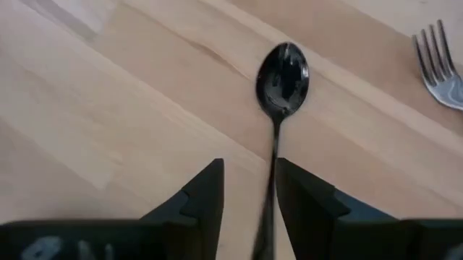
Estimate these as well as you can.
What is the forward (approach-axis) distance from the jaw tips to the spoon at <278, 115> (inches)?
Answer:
2.5in
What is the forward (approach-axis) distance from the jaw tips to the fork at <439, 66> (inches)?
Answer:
2.7in
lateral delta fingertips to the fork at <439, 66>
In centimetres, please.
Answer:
right by 13.3cm
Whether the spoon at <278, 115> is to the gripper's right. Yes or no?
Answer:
yes
